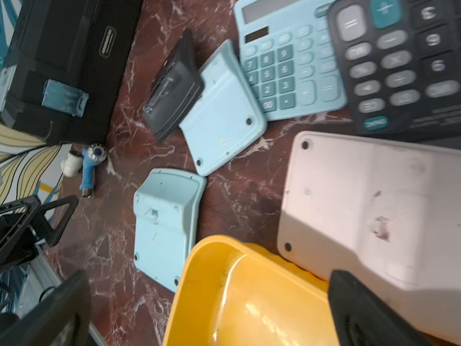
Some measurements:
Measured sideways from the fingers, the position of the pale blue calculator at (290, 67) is 8.8 centimetres to the right.
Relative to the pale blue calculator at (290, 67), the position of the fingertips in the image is lower.
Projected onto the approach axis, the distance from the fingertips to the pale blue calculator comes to 21.8 centimetres.
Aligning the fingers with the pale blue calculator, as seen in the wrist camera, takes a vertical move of 3.0 centimetres up.
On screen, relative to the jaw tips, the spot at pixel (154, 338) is lower.
